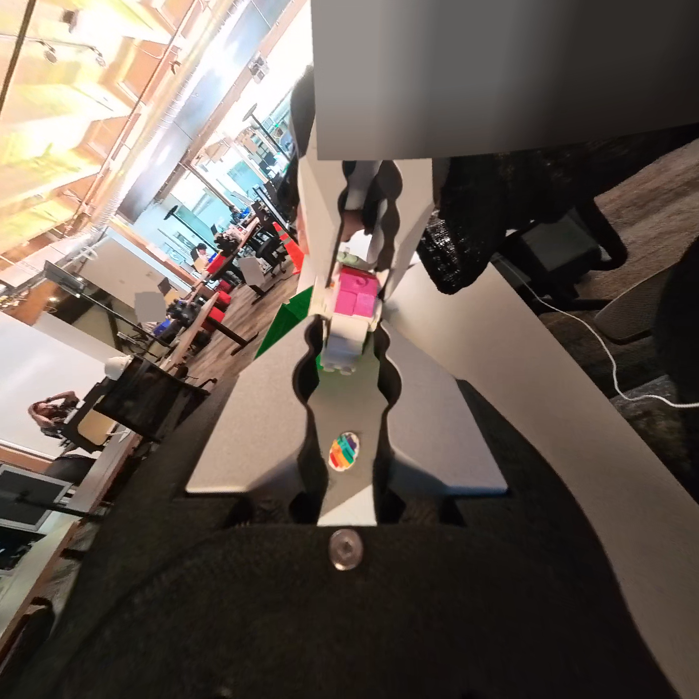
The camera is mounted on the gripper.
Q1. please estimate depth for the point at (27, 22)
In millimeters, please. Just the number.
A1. 2103

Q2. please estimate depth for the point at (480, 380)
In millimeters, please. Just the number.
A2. 398

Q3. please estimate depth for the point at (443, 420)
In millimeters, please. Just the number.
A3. 80

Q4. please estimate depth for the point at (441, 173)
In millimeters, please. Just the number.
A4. 166

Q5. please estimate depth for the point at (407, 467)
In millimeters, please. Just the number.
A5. 68

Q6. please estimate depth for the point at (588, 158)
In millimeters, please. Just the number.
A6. 261

